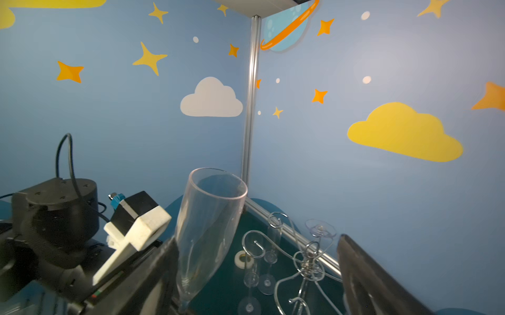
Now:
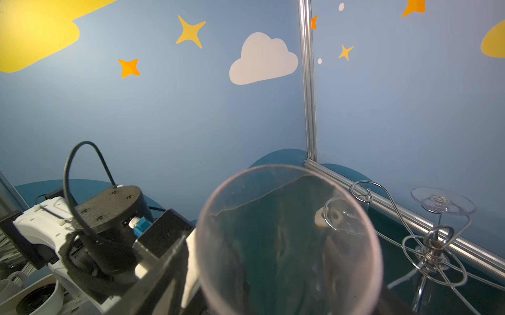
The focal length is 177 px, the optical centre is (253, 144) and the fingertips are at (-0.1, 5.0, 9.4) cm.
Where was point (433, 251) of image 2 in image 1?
[309, 259]
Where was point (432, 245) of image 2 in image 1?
[308, 255]
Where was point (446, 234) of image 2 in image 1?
[315, 248]
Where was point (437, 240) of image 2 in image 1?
[311, 252]
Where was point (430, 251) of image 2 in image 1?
[307, 260]
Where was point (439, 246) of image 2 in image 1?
[312, 255]
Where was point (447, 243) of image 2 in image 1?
[317, 254]
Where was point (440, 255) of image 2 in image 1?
[312, 261]
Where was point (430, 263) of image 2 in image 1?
[307, 268]
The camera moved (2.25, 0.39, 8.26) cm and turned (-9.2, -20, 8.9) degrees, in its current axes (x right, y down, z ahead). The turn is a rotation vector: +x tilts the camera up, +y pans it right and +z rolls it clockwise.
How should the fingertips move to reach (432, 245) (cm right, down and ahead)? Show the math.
Same point in image 1: (308, 255)
Lens distortion: small
Corrected for the turn = (308, 255) rotated by (9.2, 20, -8.9) degrees = (396, 221)
Shift in x = 396 − 432 = -36 px
Pixels from centre = 396 − 253 = 143 px
Depth = (focal length × move right − pixels from centre × move ahead) / shift = (177 × 2.25 − 143 × 8.26) / (-36) = (398.25 − 1181.18) / (-36) = -782.93 / (-36) = 21.7 cm
Right of the camera ≈ 21.9 cm
Down from the camera ≈ 11.7 cm
Offset = (right, down, depth) − fingertips = (21.9, 11.7, 21.7) − (-0.1, 5.0, 9.4) = (22.0, 6.7, 12.3) cm
Between the fingers? no
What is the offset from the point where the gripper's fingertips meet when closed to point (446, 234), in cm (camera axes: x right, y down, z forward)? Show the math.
Same point in image 1: (315, 248)
Lens distortion: small
Corrected for the turn = (315, 248) rotated by (9.2, 20, -8.9) degrees = (405, 214)
Shift in x = 405 − 446 = -41 px
Pixels from centre = 405 − 253 = 152 px
Depth = (focal length × move right − pixels from centre × move ahead) / shift = (177 × 2.25 − 152 × 8.26) / (-41) = (398.25 − 1255.52) / (-41) = -857.27 / (-41) = 20.9 cm
Right of the camera ≈ 22.7 cm
Down from the camera ≈ 10.2 cm
Offset = (right, down, depth) − fingertips = (22.7, 10.2, 20.9) − (-0.1, 5.0, 9.4) = (22.8, 5.2, 11.5) cm
Between the fingers? no
